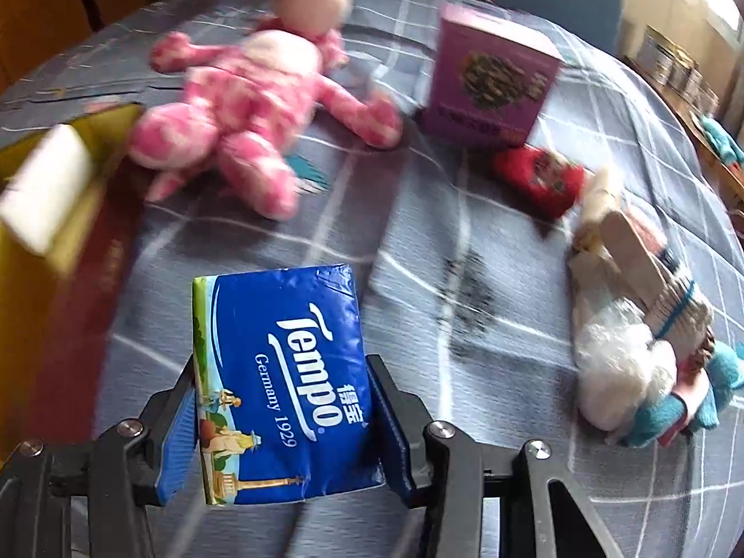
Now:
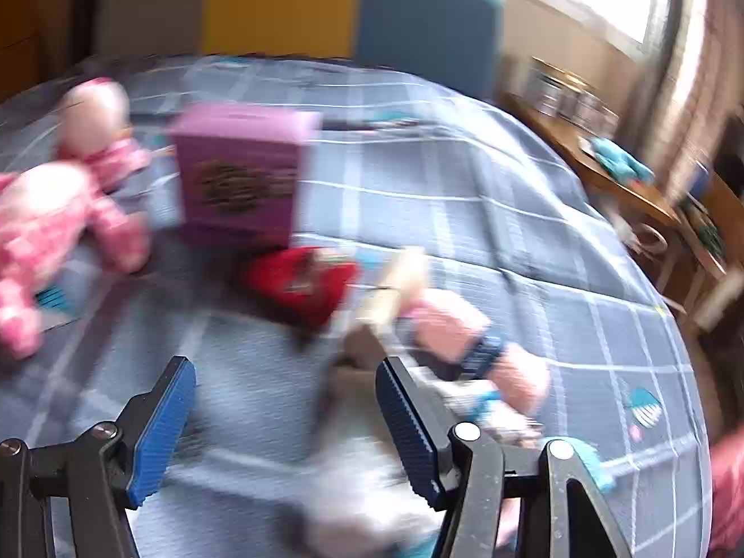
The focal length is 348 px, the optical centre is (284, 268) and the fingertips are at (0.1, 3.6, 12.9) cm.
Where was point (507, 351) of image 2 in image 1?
[680, 267]
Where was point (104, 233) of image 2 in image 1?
[345, 107]
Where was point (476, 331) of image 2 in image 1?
[661, 244]
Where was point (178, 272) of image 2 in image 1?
[430, 154]
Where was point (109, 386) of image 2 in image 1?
[407, 250]
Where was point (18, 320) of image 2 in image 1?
[283, 173]
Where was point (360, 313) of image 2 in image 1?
[595, 208]
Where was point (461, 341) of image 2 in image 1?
[656, 248]
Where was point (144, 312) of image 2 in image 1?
[415, 184]
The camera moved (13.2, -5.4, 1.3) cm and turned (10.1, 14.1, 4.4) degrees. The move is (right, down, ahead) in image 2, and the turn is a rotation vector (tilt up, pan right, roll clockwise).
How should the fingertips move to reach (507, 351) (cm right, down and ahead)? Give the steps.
Same point in image 1: (680, 267)
Lens distortion: too large to triangulate
Depth ≈ 20.8 cm
Right of the camera ≈ 16.1 cm
Down from the camera ≈ 6.0 cm
Offset = (right, down, depth) - fingertips = (16.1, 6.0, 20.8) - (0.1, 3.6, 12.9) = (16.0, 2.4, 7.9) cm
Between the fingers? no
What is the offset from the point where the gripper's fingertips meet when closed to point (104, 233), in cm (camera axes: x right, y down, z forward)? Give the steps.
Same point in image 1: (345, 107)
Lens distortion: too large to triangulate
Depth ≈ 28.4 cm
Right of the camera ≈ -16.2 cm
Down from the camera ≈ -3.2 cm
Offset = (right, down, depth) - fingertips = (-16.2, -3.2, 28.4) - (0.1, 3.6, 12.9) = (-16.3, -6.8, 15.5) cm
Between the fingers? no
